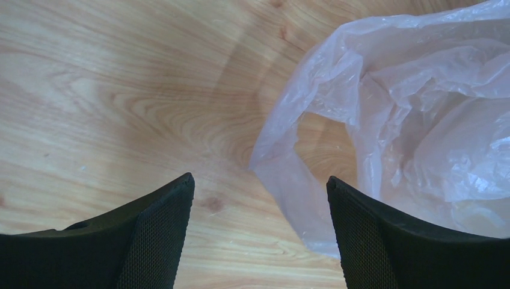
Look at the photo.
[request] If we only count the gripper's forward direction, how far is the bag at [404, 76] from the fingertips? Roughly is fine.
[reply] 11 centimetres
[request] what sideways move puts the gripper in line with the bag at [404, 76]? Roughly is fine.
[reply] right by 12 centimetres
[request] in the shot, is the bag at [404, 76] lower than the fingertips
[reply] no
